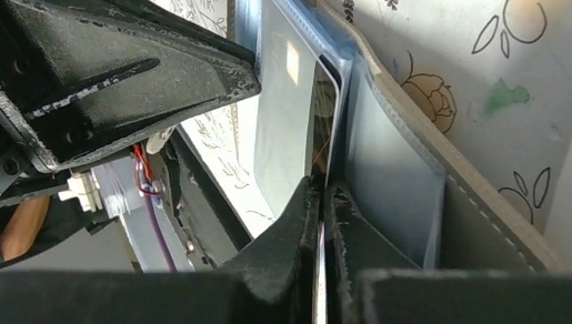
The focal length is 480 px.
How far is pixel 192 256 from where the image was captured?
15.76 inches

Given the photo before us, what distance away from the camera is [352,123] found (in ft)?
0.416

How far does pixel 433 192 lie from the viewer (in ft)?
0.345

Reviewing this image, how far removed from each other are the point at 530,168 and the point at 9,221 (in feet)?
4.909

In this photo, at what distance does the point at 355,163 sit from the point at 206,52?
6.8cm

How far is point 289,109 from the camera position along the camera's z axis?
0.157m

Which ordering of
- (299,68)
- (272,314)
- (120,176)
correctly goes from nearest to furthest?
1. (272,314)
2. (299,68)
3. (120,176)

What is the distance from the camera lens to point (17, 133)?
0.576 ft

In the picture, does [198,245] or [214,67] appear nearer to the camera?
[214,67]

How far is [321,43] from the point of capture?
126 mm

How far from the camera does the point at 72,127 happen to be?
183 millimetres

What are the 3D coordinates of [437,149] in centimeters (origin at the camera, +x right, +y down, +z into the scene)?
(3.3, -0.3, 10.3)

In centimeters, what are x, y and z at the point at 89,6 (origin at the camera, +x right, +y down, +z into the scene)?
(-6.3, -5.1, 15.7)

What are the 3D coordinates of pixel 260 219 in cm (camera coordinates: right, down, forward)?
(-1.2, 2.9, 25.0)

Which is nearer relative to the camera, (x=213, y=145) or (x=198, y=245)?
(x=213, y=145)

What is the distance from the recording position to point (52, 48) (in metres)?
0.168

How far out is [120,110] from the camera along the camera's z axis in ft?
0.595

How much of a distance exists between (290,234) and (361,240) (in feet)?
0.046

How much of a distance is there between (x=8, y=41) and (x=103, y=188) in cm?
60.8

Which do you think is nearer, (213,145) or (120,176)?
(213,145)

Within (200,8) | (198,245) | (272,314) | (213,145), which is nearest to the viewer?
(272,314)

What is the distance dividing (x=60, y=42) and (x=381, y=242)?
0.132m

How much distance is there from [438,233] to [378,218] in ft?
0.073
